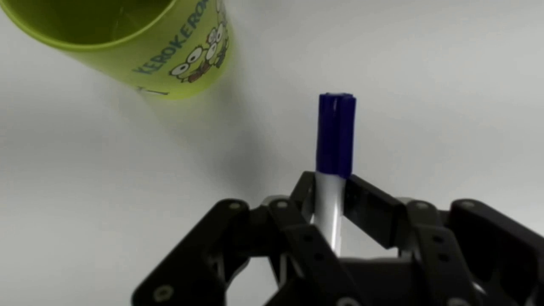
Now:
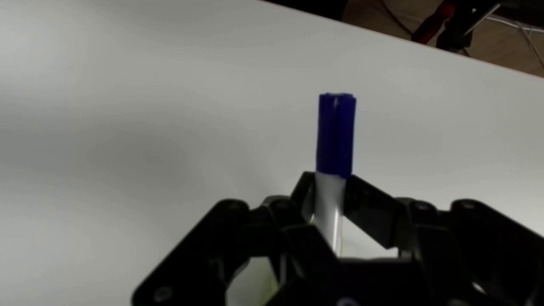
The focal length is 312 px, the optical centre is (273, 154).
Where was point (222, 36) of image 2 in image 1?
out of view
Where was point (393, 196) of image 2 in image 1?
on the gripper
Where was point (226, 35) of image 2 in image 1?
out of view
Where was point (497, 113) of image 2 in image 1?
out of view
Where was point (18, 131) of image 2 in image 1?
out of view
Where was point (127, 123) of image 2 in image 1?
out of view
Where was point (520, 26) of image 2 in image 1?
out of view
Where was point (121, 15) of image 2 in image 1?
out of view
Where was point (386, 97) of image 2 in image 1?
out of view
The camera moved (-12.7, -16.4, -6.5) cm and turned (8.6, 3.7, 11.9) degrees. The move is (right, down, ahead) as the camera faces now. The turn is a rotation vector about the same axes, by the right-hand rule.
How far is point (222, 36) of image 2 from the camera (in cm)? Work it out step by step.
In image 1: out of view, so can't triangulate
Depth ≈ 32.7 cm
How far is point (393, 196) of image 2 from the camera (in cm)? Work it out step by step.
In image 1: it moves with the camera, so can't triangulate
Depth ≈ 13.8 cm
